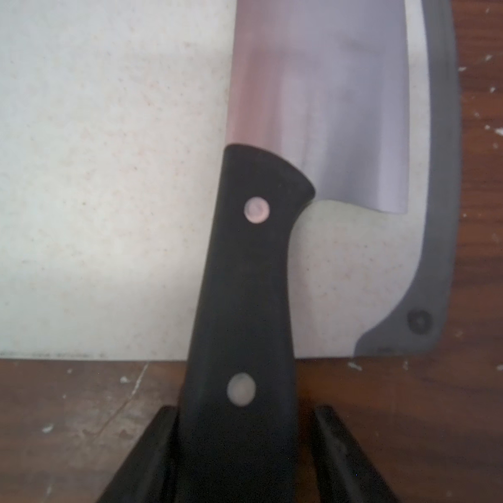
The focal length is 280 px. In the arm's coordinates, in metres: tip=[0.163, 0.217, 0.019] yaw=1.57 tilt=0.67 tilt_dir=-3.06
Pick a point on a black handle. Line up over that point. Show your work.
Black handle: pixel (250, 270)
Going straight down, the gripper lands at: (237, 413)
Error right in the picture: about 0.004 m
Error up in the picture: about 0.043 m
Picture right, in the arm's axes = (cos(yaw), sin(yaw)) = (cos(1.57), sin(1.57)) = (0.001, 1.000)
Picture up, in the arm's axes = (-sin(yaw), cos(yaw)) = (-1.000, 0.001)
Move = error right * picture right + error up * picture up = 0.004 * (0.001, 1.000) + 0.043 * (-1.000, 0.001) = (-0.043, 0.004) m
New position = tip + move = (0.163, 0.217) + (-0.043, 0.004) = (0.120, 0.221) m
Distance to move = sqrt((-0.043)^2 + 0.004^2) = 0.043 m
Lined up before moving (within 0.02 m)? 0.043 >= 0.02, so no
